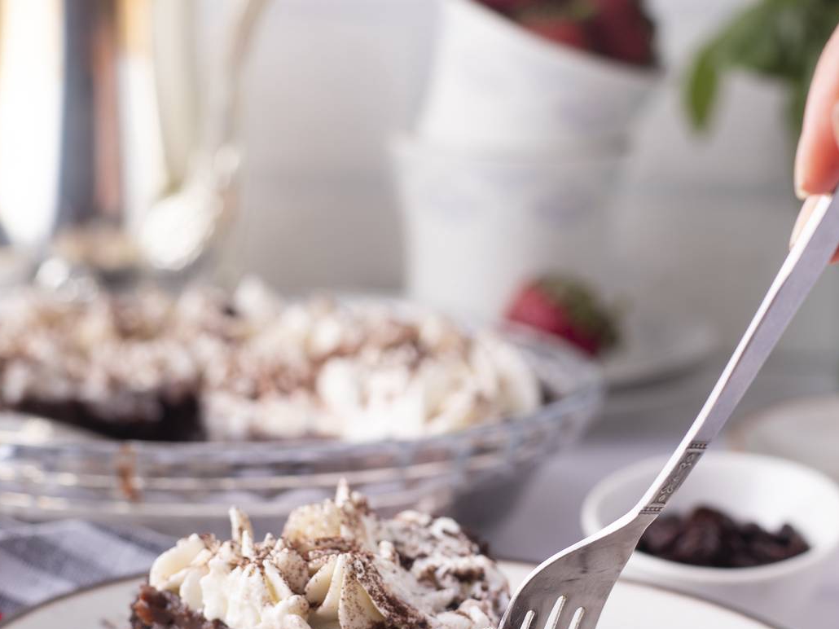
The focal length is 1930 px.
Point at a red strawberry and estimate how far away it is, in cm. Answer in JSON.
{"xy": [565, 313], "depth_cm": 79.9}
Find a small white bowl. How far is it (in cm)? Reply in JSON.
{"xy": [745, 503], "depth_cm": 63.0}
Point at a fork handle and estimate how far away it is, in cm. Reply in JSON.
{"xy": [766, 328], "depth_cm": 44.9}
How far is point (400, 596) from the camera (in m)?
0.467
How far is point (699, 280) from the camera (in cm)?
100.1
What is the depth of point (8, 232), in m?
0.768
